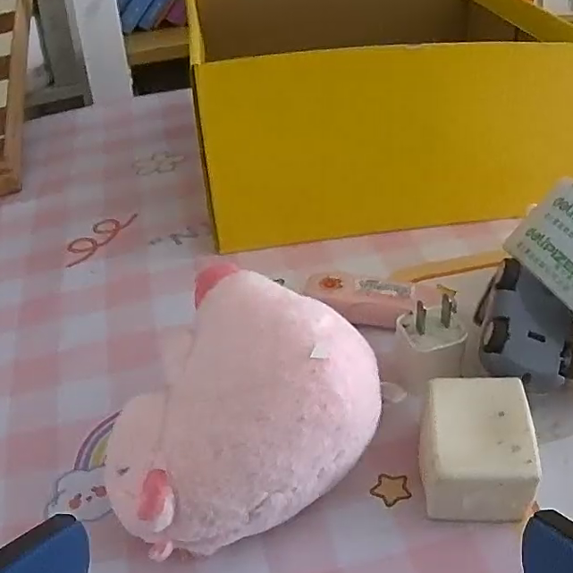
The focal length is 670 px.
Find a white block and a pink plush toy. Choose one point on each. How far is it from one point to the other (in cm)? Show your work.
White block: pixel (476, 451), depth ≈ 24.0 cm
Pink plush toy: pixel (248, 407), depth ≈ 21.6 cm
Offset in the image plane ≈ 8.4 cm
Depth offset = 24.0 - 21.6 = 2.4 cm
Straight-line distance = √(offset in the image plane² + depth offset²) = √(8.4² + 2.4²) = 8.7 cm
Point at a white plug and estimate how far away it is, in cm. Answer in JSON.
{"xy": [432, 344], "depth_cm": 28.5}
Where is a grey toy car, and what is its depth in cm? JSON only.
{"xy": [530, 335], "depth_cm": 27.1}
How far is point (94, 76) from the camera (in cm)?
56.9
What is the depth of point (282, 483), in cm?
22.0
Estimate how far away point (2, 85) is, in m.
0.451
